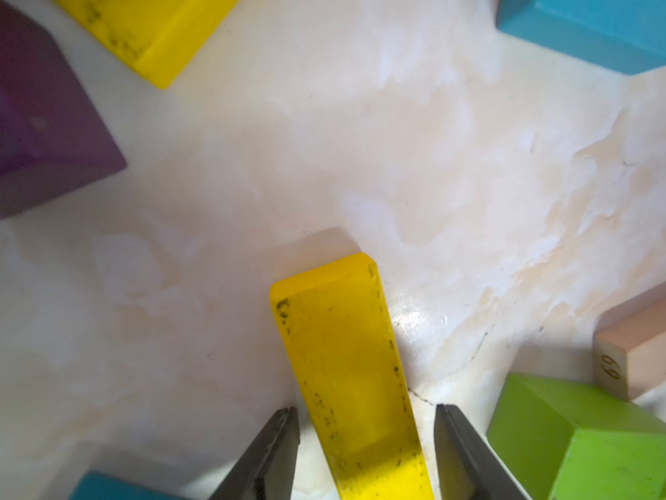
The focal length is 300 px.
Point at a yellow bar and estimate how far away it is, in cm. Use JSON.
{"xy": [329, 305], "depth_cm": 7.7}
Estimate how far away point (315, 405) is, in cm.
8.2
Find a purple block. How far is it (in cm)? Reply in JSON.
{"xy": [23, 141], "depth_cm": 4.4}
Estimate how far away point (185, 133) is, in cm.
7.4
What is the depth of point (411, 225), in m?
0.096
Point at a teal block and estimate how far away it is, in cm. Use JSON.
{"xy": [625, 36], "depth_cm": 8.7}
